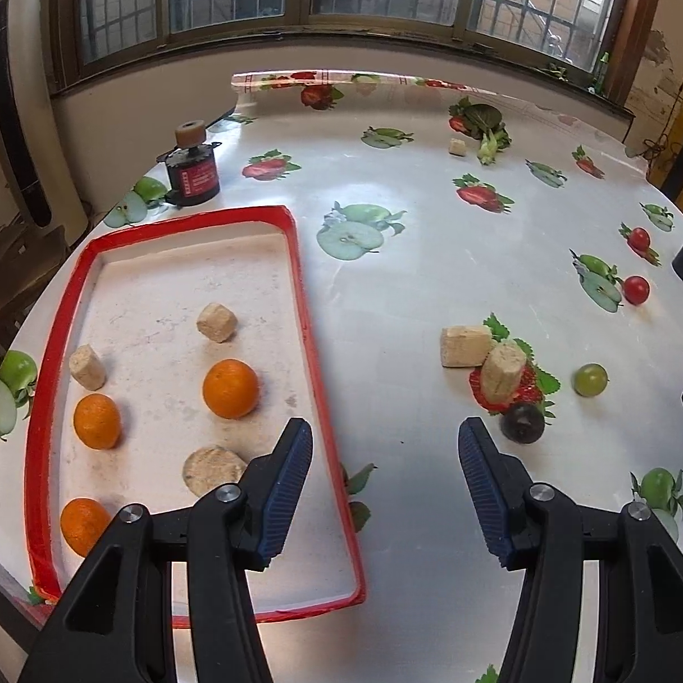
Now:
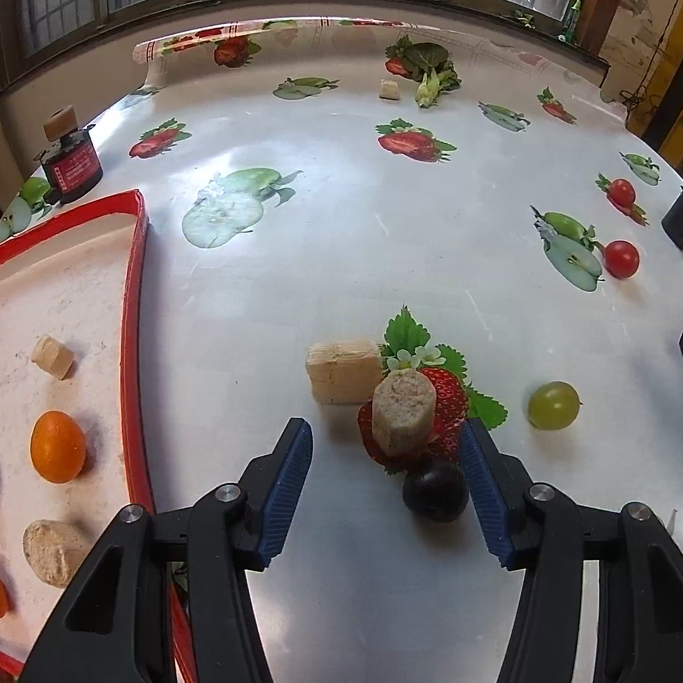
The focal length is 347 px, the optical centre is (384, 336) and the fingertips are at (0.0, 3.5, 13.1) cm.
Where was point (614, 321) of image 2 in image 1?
[630, 334]
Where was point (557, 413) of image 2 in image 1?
[592, 384]
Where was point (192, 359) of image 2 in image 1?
[345, 336]
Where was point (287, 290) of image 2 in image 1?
[413, 295]
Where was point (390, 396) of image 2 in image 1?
[500, 356]
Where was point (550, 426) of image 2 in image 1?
[588, 393]
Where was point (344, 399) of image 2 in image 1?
[464, 362]
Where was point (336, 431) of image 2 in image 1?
[454, 386]
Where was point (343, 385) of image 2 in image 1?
[468, 351]
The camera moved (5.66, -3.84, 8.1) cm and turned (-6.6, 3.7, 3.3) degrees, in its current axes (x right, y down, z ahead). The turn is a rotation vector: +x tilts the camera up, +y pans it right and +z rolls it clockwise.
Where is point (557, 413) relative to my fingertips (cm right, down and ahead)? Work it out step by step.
In image 1: (592, 384)
Lens distortion: noticeable, but triangulation still works here
Corrected for the turn = (592, 384) rotated by (6.6, -3.7, -3.3) degrees = (562, 332)
Shift in y = 332 − 413 = -81 px
Pixels from centre = 332 − 336 = -4 px
Depth = (focal length × move down − pixels from centre × move ahead) / shift = (347 × (-3.84) − (-4) × 8.1) / (-81) = (-1332.48 − (-32.4)) / (-81) = -1300.08 / (-81) = 16.1 cm
Right of the camera ≈ 9.0 cm
Down from the camera ≈ 4.0 cm
Offset = (right, down, depth) − fingertips = (9.0, 4.0, 16.1) − (0.0, 3.5, 13.1) = (9.0, 0.5, 3.0) cm
Would closing now pinch that exact spot? no
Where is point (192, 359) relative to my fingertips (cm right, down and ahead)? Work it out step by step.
In image 1: (345, 336)
Lens distortion: too large to triangulate
Depth ≈ 16.0 cm
Right of the camera ≈ -9.9 cm
Down from the camera ≈ 1.2 cm
Offset = (right, down, depth) − fingertips = (-9.9, 1.2, 16.0) − (0.0, 3.5, 13.1) = (-9.9, -2.3, 2.9) cm
Would closing now pinch that exact spot? no
